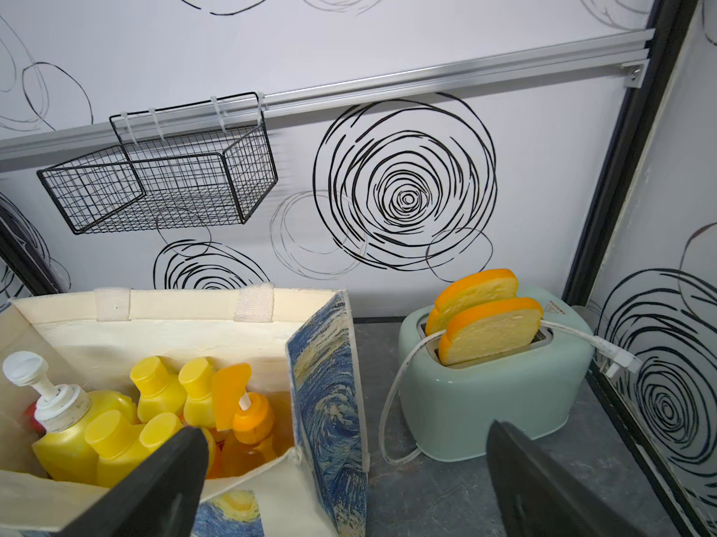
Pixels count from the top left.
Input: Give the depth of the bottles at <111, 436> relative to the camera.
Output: 0.240 meters
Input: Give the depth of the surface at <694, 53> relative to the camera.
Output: 0.368 meters
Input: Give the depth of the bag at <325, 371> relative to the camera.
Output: 0.271 meters
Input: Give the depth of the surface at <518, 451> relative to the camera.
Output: 0.081 meters
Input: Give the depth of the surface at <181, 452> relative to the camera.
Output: 0.079 meters
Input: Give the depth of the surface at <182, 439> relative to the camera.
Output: 0.082 meters
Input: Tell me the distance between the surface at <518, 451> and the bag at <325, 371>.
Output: 0.207 meters
